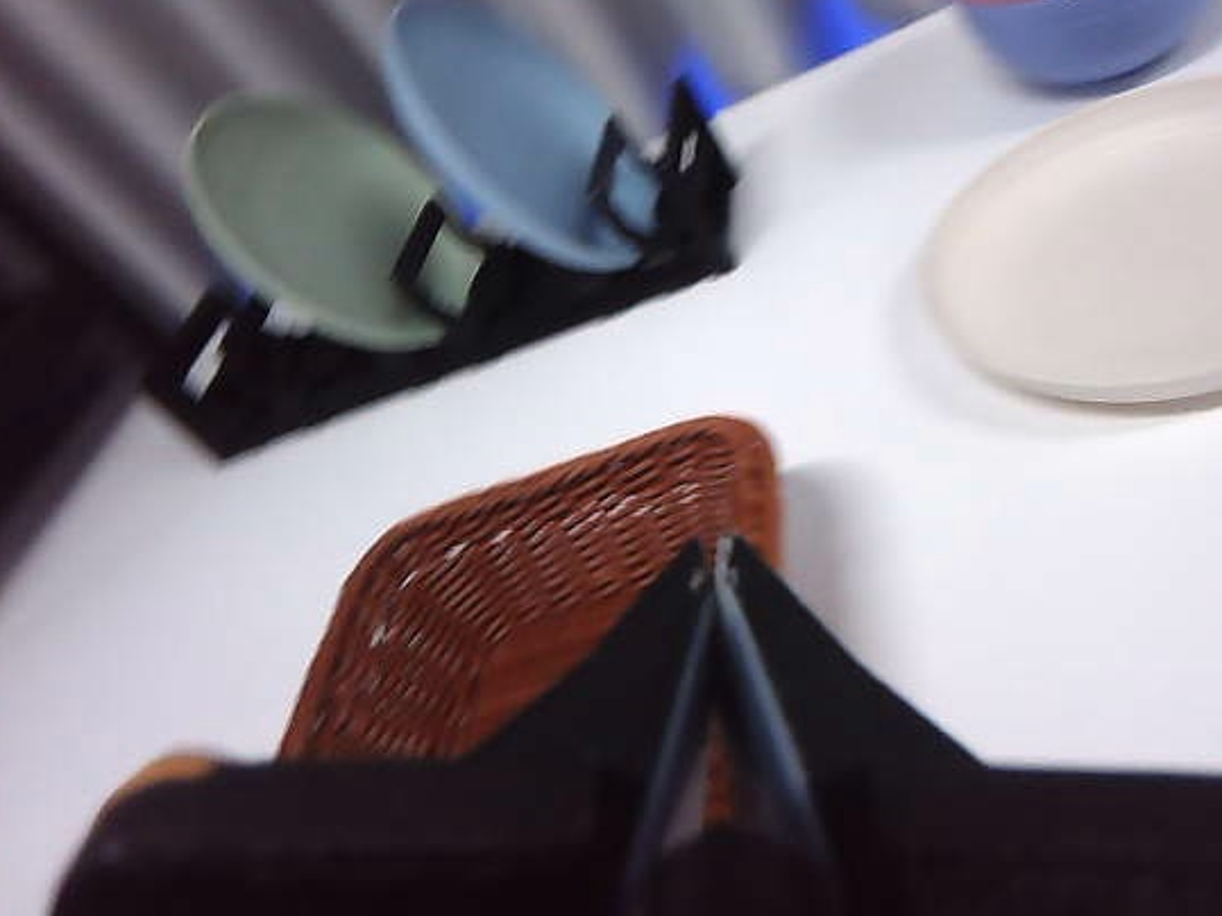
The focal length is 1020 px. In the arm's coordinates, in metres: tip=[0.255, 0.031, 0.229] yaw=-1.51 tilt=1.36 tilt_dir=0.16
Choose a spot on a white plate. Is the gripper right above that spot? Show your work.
White plate: pixel (1175, 236)
Spot straight below the gripper: below the image
Gap right in the image ≈ 0.134 m
Gap up in the image ≈ 0.312 m
Image right, in the arm's axes = (cos(yaw), sin(yaw)) = (cos(-1.51), sin(-1.51)) = (0.061, -0.998)
Image up, in the arm's axes = (-sin(yaw), cos(yaw)) = (0.998, 0.061)
Move = gap right × image right + gap up × image up = 0.134 × (0.061, -0.998) + 0.312 × (0.998, 0.061) = (0.320, -0.115) m
New position = tip + move = (0.255, 0.031) + (0.320, -0.115) = (0.575, -0.084) m
Distance to move = √(0.320² + (-0.115)²) = 0.340 m
Lined up (within 0.02 m)? 0.340 ≥ 0.02, so no
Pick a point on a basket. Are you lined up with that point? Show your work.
Basket: pixel (542, 577)
Spot straight below the gripper: below the image
Gap right in the image ≈ -0.160 m
Gap up in the image ≈ 0.222 m
Image right, in the arm's axes = (cos(yaw), sin(yaw)) = (cos(-1.51), sin(-1.51)) = (0.061, -0.998)
Image up, in the arm's axes = (-sin(yaw), cos(yaw)) = (0.998, 0.061)
Move = gap right × image right + gap up × image up = -0.160 × (0.061, -0.998) + 0.222 × (0.998, 0.061) = (0.212, 0.173) m
New position = tip + move = (0.255, 0.031) + (0.212, 0.173) = (0.467, 0.204) m
Distance to move = √(0.212² + 0.173²) = 0.274 m
Lined up (within 0.02 m)? 0.274 ≥ 0.02, so no
